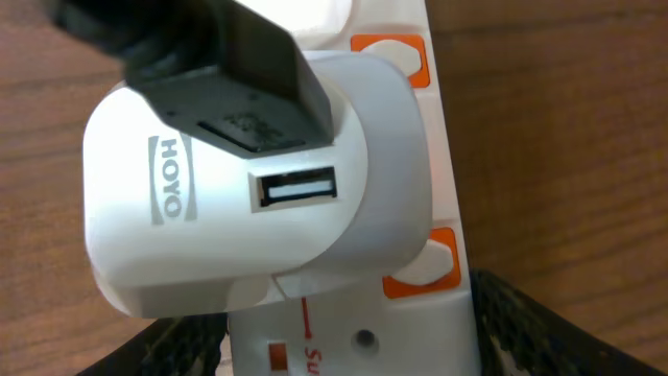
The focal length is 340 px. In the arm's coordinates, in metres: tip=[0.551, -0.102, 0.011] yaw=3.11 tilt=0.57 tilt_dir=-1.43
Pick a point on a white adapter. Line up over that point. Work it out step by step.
White adapter: pixel (225, 233)
Where the gripper would land: (330, 310)
Error right in the image ≈ -0.014 m
Error up in the image ≈ 0.022 m
Image right, in the arm's axes = (cos(yaw), sin(yaw)) = (cos(3.11), sin(3.11)) = (-1.000, 0.032)
Image up, in the arm's axes = (-sin(yaw), cos(yaw)) = (-0.032, -1.000)
Move = error right × image right + error up × image up = -0.014 × (-1.000, 0.032) + 0.022 × (-0.032, -1.000) = (0.013, -0.022) m
New position = tip + move = (0.551, -0.102) + (0.013, -0.022) = (0.564, -0.124) m
Length of the move = √(0.013² + (-0.022)²) = 0.026 m
Lined up already (within 0.02 m)? 0.026 ≥ 0.02, so no
